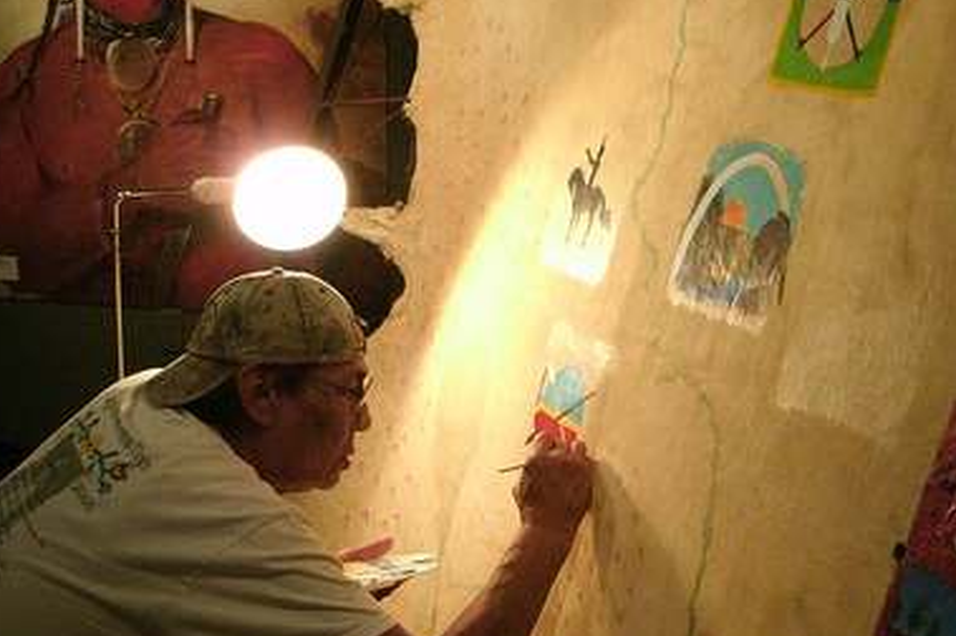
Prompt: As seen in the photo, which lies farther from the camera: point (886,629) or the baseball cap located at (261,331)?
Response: baseball cap located at (261,331)

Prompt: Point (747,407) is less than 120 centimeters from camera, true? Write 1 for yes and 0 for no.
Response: 0

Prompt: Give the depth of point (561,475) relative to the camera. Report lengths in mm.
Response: 2009

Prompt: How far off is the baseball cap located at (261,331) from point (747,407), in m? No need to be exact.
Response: 0.55

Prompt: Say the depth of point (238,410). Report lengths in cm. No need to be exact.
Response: 197

